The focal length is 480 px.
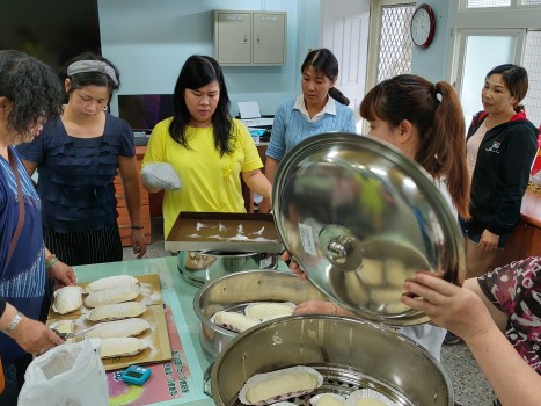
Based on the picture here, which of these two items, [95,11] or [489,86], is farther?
[95,11]

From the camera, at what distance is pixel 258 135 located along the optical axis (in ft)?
13.1

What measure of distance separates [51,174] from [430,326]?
1370 mm

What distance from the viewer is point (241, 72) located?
4.44 metres

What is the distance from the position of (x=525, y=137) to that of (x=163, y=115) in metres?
2.78

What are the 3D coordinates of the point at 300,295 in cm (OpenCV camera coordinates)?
(9, 28, 145)

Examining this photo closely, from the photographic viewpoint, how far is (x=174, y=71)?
4.22 metres

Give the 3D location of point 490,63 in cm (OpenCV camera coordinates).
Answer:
(143, -91, 315)

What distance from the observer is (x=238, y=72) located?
14.5 feet

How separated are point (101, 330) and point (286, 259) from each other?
1.84 ft

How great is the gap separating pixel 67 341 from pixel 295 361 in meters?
0.54

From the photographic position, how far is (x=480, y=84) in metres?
3.27

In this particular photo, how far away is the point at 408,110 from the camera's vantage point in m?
1.14

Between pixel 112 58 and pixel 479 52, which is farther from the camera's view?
pixel 112 58

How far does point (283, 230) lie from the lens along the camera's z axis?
92cm

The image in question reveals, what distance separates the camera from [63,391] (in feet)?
2.88

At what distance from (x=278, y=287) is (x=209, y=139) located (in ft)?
2.33

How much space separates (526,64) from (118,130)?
246cm

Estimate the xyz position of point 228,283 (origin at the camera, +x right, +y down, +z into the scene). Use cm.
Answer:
(-12, 23, 138)

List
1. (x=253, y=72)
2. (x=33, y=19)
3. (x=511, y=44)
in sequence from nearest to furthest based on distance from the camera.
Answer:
(x=511, y=44), (x=33, y=19), (x=253, y=72)

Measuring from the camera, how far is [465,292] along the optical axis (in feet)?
2.20

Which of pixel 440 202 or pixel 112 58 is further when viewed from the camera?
pixel 112 58

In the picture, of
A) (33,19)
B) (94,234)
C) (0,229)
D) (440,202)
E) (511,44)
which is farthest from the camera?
(33,19)
